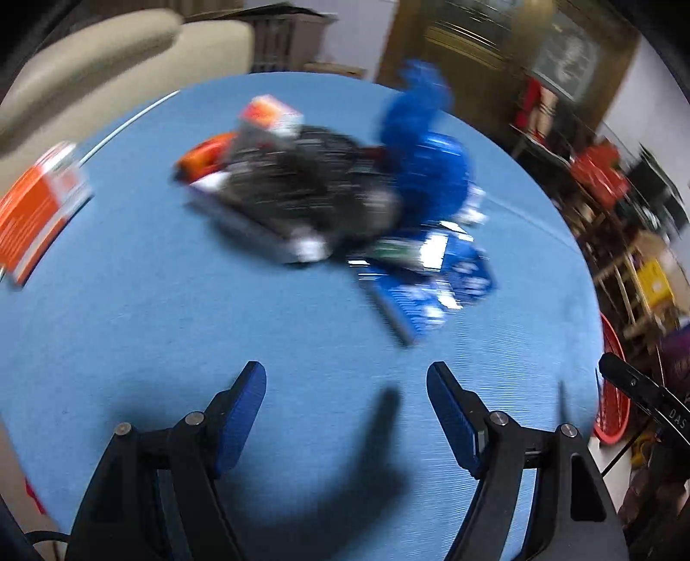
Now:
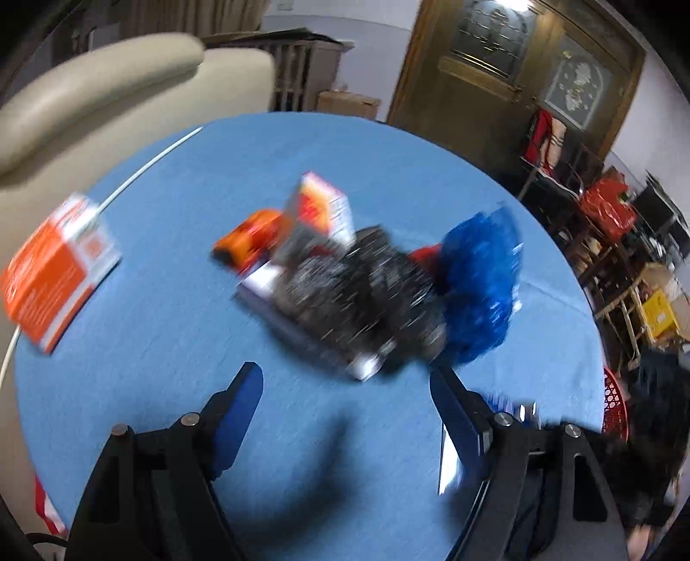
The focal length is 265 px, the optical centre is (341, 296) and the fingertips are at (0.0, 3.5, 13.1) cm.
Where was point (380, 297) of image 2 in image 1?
[319, 172]
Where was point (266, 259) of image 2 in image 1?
[219, 169]
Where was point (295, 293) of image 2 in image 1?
[235, 180]
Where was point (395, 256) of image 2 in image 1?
[333, 138]
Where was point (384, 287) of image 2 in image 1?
[320, 161]
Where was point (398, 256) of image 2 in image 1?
[336, 138]
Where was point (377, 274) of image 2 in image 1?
[314, 151]
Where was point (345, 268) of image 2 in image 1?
[284, 153]
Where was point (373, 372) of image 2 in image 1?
[317, 254]
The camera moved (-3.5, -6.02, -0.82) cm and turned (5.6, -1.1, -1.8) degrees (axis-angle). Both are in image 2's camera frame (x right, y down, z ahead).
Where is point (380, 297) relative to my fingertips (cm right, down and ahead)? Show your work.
Same point in image 1: (319, 172)
Lens distortion: too large to triangulate
Depth ≈ 16.0 cm
Right of the camera = (x − centre x) × depth ÷ focal length = (380 − 341) × 16.0 ÷ 265 = 2.4 cm
Down from the camera = (y − centre y) × depth ÷ focal length = (297 − 296) × 16.0 ÷ 265 = 0.1 cm
From the fingertips = (right, down, depth) − fingertips = (2.4, 0.1, 16.0) − (0.0, 3.5, 13.1) = (2.4, -3.4, 2.9) cm
Would the fingertips close on that exact spot? no
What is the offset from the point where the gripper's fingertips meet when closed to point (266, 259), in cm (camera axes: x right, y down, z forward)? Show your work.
Same point in image 1: (219, 169)
Lens distortion: too large to triangulate
Depth ≈ 21.4 cm
Right of the camera ≈ -6.3 cm
Down from the camera ≈ -3.1 cm
From the fingertips = (right, down, depth) − fingertips = (-6.3, -3.1, 21.4) − (0.0, 3.5, 13.1) = (-6.3, -6.6, 8.3) cm
Would the fingertips close on that exact spot? no
